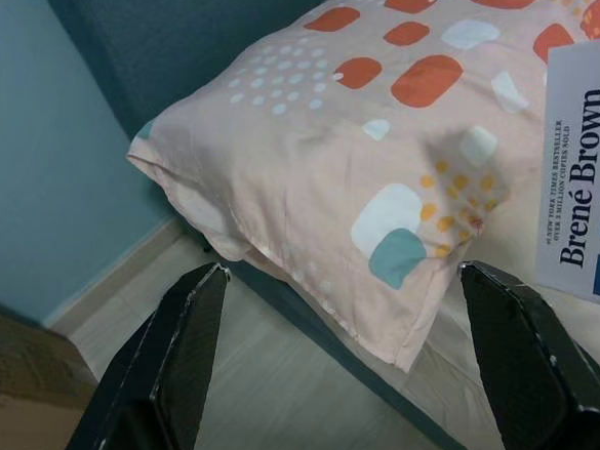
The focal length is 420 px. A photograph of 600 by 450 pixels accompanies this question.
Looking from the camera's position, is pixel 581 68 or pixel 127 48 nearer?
pixel 581 68

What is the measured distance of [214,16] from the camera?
55.0 cm

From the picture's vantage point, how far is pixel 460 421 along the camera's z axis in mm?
490

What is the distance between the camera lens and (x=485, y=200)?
0.39m

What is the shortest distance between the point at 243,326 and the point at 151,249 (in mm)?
257

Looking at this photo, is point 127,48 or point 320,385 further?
point 320,385

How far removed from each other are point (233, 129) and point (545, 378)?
38.6 centimetres

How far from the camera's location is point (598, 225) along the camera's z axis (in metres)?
0.24

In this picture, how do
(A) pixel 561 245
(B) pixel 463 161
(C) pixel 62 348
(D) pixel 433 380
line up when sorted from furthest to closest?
(C) pixel 62 348 > (D) pixel 433 380 > (B) pixel 463 161 > (A) pixel 561 245

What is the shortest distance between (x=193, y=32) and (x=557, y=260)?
494 mm

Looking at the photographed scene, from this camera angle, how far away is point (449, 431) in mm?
527

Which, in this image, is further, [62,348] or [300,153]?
[62,348]

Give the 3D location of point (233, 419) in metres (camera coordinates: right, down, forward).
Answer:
(-0.122, 0.357, 0.760)

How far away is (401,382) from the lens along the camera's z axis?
21.41 inches

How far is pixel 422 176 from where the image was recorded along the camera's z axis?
14.45 inches

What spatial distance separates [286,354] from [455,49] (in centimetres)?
61.2

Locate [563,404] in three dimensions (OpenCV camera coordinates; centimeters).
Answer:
(4.3, 2.9, 6.6)

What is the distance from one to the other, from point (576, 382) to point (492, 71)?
0.41 m

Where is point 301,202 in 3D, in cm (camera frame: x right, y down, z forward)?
(0.1, -2.1, 37.3)

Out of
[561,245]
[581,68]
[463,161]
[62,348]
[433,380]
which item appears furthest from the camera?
[62,348]

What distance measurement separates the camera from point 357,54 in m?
0.44

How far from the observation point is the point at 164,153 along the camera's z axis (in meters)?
0.48

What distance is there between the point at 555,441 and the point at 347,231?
0.29m
